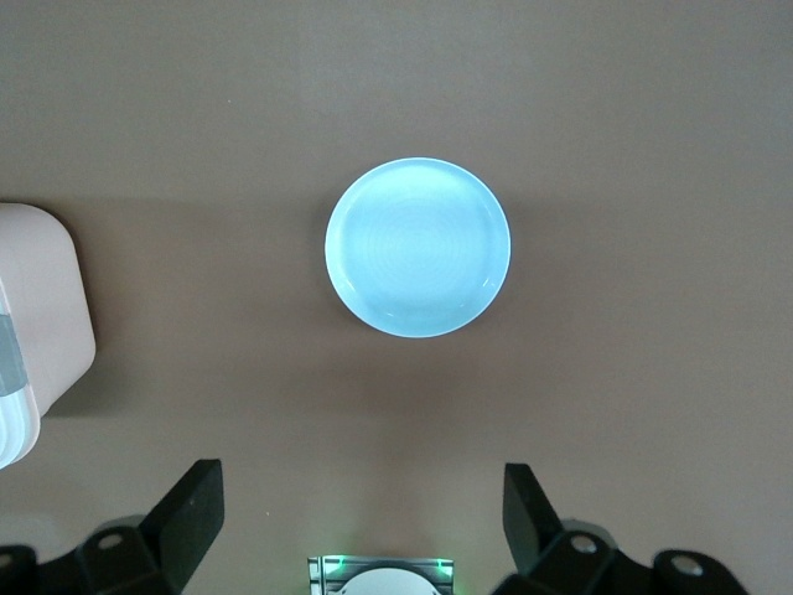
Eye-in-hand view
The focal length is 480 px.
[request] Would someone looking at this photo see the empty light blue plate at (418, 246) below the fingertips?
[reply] No.
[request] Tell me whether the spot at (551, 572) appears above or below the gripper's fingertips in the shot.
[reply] Below.
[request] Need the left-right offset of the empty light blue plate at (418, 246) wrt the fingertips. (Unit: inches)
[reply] 1.3 in right.
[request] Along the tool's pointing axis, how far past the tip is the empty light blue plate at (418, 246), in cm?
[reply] 33.8 cm.
